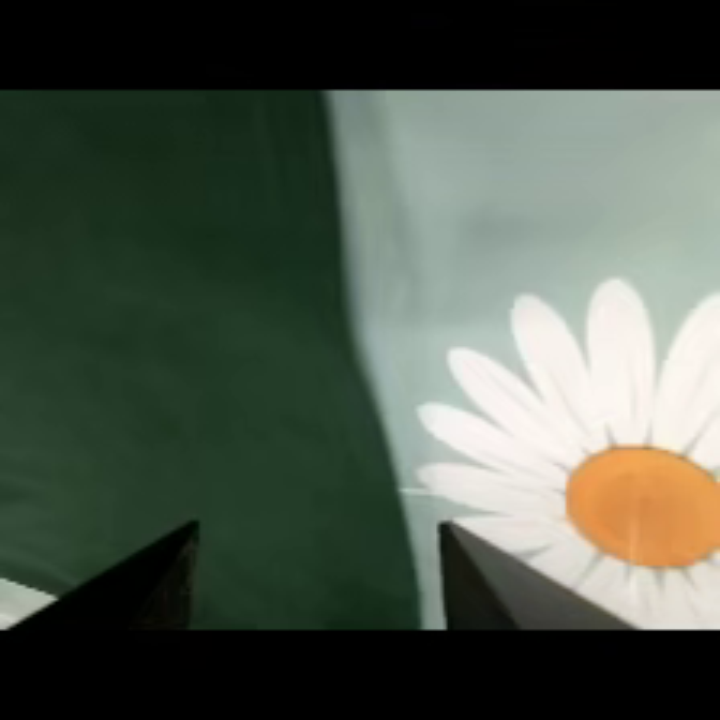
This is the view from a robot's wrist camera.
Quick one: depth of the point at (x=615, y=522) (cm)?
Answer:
18.8cm
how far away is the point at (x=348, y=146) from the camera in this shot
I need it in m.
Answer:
0.168m
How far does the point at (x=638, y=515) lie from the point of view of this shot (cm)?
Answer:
18.4cm
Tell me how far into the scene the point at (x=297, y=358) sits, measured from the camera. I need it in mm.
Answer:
209mm
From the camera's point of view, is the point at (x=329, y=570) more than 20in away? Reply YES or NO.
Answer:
NO
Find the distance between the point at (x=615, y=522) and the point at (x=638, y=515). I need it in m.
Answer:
0.006m
